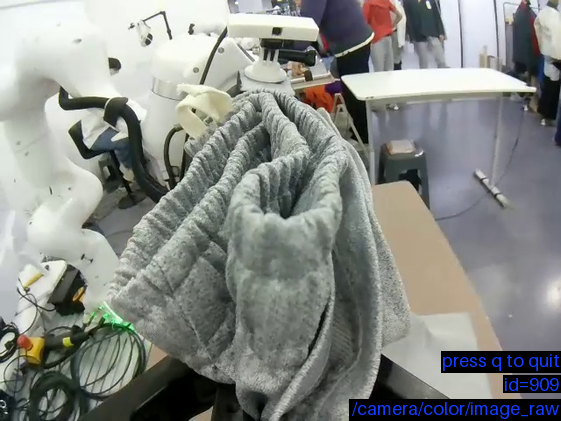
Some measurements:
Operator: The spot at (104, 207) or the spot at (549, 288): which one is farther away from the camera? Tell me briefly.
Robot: The spot at (104, 207), by depth.
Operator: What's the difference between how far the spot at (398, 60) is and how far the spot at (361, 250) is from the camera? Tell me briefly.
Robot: The spot at (398, 60) is farther by 3.27 m.
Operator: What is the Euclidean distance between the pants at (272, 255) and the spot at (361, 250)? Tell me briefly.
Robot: I'd say 0.03 m.
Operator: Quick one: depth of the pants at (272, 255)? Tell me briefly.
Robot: Maybe 0.07 m.
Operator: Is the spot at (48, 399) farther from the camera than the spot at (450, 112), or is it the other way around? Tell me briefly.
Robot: The spot at (450, 112) lies farther out.
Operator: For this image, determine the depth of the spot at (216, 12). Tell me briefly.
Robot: Looks like 3.17 m.
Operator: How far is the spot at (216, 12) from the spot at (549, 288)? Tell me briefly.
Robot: Around 4.06 m.
